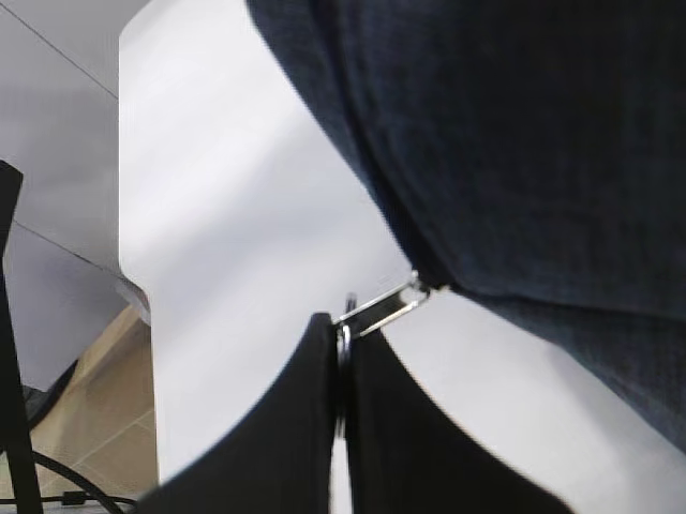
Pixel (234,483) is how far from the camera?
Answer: Approx. 2.4 inches.
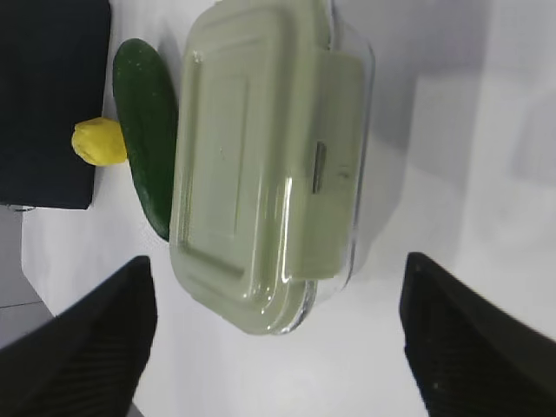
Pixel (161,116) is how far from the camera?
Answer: Approx. 13.3 inches.
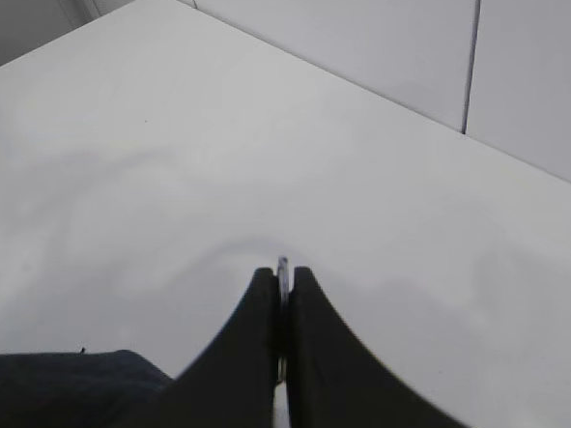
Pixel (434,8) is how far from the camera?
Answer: Approx. 12.4 inches.
